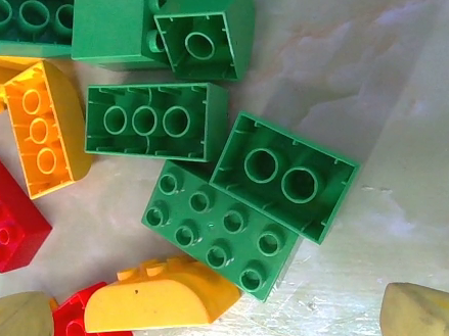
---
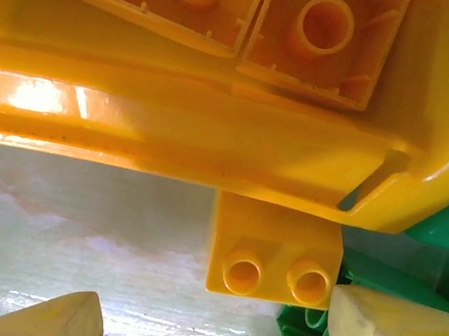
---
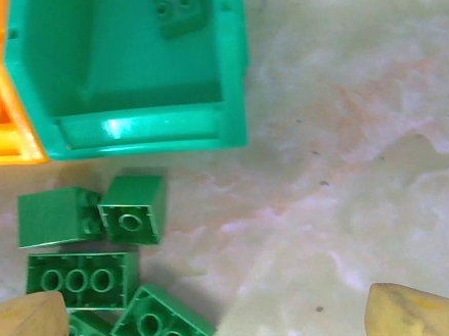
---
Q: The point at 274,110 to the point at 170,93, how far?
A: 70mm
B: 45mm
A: A
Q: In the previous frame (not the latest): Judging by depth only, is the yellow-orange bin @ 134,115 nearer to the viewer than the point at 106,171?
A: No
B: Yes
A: B
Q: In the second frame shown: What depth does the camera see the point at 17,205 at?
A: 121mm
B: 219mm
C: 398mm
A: A
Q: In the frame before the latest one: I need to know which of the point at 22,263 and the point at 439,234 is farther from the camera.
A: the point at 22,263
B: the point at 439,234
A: A
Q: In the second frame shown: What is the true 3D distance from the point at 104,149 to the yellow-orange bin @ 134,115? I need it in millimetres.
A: 13mm
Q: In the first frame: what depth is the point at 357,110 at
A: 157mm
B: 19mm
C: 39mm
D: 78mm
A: A
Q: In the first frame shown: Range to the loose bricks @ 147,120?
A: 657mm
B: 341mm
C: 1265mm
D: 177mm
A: D
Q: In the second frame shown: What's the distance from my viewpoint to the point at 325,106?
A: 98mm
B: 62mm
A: A
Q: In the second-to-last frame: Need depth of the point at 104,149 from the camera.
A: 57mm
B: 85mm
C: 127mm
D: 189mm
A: B
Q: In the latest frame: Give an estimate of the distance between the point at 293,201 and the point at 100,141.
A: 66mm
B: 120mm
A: B
